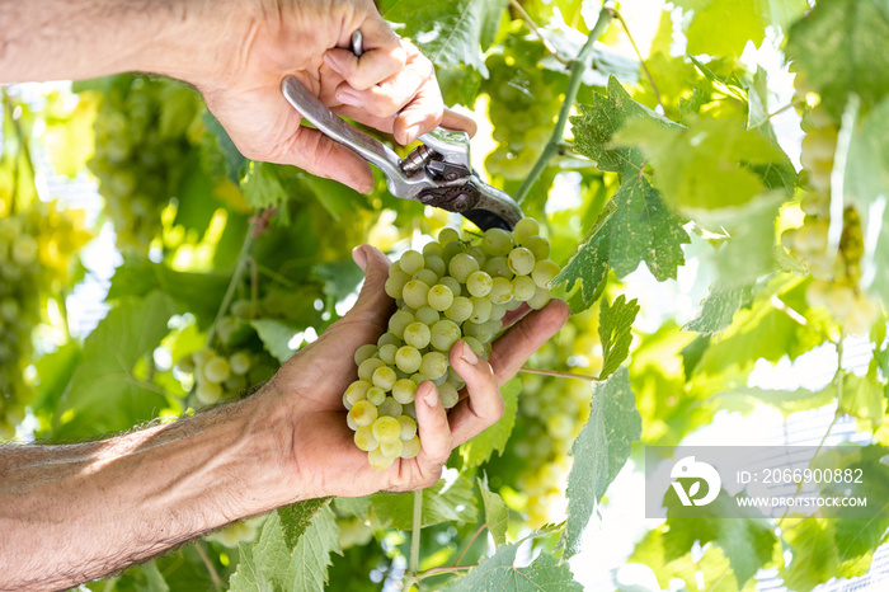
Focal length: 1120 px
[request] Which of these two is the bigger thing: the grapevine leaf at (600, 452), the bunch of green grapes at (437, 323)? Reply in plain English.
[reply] bigger is the bunch of green grapes
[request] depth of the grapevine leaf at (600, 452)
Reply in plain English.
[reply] About 67.3 centimetres from the camera.
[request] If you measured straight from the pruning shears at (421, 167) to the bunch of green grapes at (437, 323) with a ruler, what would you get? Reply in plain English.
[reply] About 9.2 centimetres.
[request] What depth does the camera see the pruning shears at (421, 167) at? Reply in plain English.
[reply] That's 64.4 centimetres.
